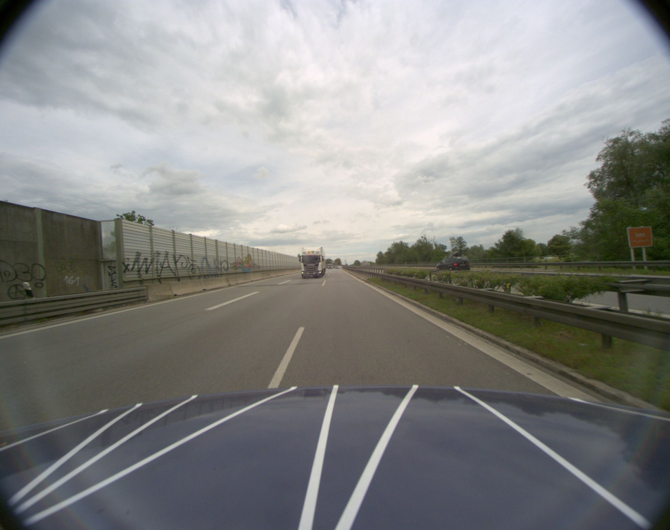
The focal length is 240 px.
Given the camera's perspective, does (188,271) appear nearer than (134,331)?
No

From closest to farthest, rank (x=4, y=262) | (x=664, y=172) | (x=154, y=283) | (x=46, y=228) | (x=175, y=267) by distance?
(x=4, y=262) → (x=46, y=228) → (x=154, y=283) → (x=175, y=267) → (x=664, y=172)

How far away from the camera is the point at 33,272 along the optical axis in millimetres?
9084

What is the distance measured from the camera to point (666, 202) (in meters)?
24.9

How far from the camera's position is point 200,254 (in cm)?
1894

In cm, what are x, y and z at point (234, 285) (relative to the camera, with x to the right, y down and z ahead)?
(-923, 161, 2135)

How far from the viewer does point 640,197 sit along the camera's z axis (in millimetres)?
28355

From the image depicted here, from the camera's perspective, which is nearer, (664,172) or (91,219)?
(91,219)

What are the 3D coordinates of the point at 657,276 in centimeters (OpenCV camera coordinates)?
(1724, 47, 1262)

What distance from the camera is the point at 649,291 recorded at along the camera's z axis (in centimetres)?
404

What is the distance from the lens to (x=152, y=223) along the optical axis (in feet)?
116

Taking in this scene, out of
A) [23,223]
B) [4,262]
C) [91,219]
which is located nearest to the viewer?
[4,262]

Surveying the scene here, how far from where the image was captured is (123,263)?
11.9m

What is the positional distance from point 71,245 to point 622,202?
1413 inches

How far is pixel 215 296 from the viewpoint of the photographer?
14251 mm

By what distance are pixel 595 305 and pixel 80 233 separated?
59.3ft

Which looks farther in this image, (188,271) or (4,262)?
(188,271)

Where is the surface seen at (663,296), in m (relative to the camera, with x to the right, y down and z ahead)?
(5.34, 0.48, 3.83)

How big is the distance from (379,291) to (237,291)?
9.95m

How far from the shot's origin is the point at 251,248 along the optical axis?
3095cm

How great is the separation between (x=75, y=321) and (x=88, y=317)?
498 millimetres

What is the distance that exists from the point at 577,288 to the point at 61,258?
57.3ft

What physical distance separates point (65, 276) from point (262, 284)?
43.0 ft
